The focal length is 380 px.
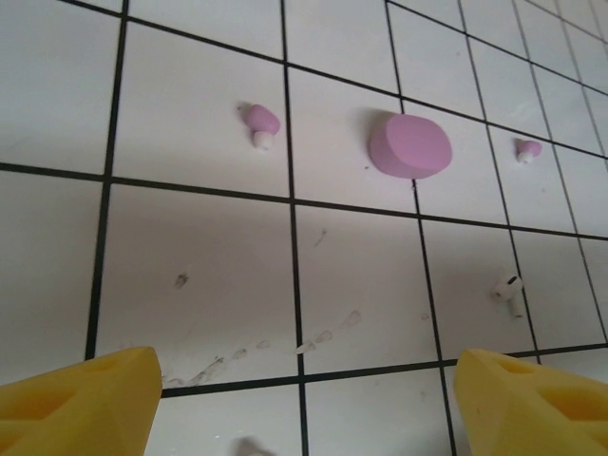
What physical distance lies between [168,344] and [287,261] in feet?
0.25

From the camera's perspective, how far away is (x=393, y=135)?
24.7cm

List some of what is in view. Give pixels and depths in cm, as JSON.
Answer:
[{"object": "pale purple charging case", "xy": [410, 145], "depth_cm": 25.1}, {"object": "white earbud", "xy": [508, 288], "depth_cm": 28.1}]

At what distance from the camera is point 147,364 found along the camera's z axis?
0.289 ft

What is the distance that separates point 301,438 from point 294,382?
0.03 meters

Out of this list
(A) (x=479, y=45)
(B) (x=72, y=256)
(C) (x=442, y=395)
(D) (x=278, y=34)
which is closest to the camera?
(B) (x=72, y=256)

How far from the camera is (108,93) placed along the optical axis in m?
0.20

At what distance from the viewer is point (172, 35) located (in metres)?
0.22

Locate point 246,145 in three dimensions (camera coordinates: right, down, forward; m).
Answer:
(-0.033, -0.050, 0.223)

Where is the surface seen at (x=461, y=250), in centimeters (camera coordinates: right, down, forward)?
(11.8, 1.5, 27.8)

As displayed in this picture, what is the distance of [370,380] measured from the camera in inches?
8.47

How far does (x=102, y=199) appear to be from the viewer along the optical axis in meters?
0.18

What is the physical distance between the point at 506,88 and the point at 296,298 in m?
0.32

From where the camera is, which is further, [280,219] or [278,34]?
[278,34]

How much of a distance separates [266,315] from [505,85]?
34.3 cm

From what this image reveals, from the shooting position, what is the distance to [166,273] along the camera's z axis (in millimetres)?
183

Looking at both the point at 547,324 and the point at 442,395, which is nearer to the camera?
the point at 442,395

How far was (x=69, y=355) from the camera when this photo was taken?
15.6cm
